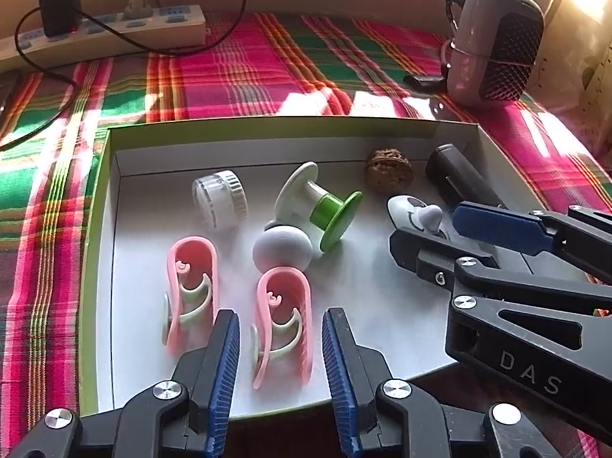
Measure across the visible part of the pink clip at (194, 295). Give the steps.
Real size ≈ 2.0 cm
Opposite edges: (168, 294), (217, 297)
Size in the image = √((217 - 168)² + (297 - 294)²) = 49 px
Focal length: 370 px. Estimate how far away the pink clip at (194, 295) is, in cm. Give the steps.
Distance from the camera = focal length × real size / size in the image = 370 × 2.0 / 49 = 15.1 cm
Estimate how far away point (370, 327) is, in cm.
15.7
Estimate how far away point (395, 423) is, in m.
0.071
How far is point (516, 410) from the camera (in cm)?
6.3
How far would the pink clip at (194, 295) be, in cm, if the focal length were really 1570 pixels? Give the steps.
Distance from the camera = focal length × real size / size in the image = 1570 × 2.0 / 49 = 64.1 cm
